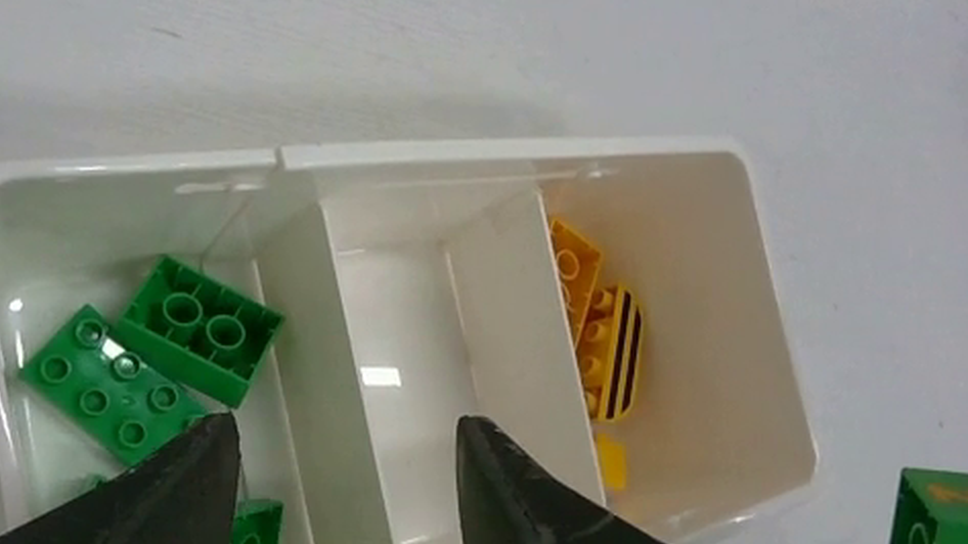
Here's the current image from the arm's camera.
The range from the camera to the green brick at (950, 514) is nineteen centimetres.
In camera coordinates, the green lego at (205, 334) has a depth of twenty-six centimetres.
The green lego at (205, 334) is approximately five centimetres in width.
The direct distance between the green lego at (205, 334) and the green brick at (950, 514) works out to twenty-one centimetres.
